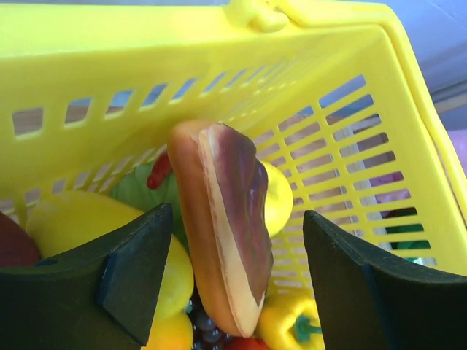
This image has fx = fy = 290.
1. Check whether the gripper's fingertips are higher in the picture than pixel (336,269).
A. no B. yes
B.
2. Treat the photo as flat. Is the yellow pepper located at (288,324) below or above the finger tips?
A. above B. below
B.
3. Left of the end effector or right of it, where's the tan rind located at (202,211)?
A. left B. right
A.
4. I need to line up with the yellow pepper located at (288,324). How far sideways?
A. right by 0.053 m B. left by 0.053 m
A.
